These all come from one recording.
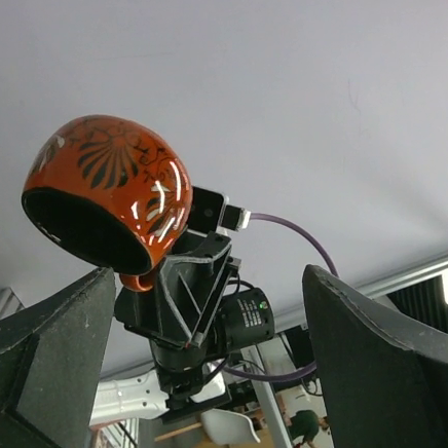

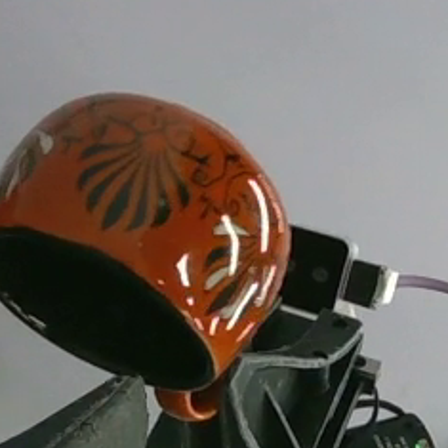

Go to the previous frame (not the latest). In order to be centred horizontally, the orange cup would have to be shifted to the right.
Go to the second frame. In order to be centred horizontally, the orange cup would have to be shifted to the right.
